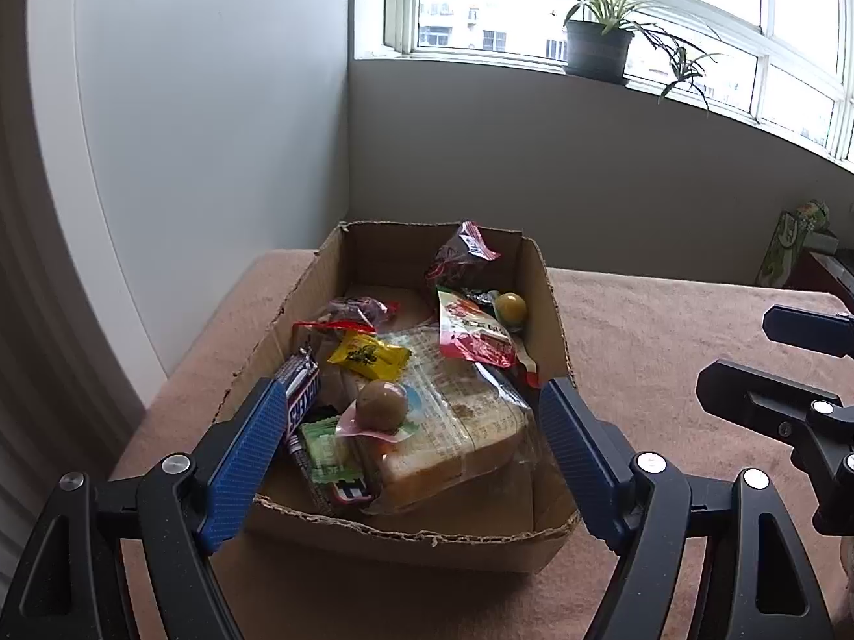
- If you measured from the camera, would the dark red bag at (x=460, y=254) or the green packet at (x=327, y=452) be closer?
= green packet
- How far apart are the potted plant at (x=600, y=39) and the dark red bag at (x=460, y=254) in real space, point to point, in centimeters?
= 61.7
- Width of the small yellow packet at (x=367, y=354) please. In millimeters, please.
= 25
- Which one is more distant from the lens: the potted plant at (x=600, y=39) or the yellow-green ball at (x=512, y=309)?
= potted plant
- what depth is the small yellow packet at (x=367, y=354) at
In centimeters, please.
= 22.5
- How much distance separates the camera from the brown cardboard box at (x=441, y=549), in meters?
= 0.124
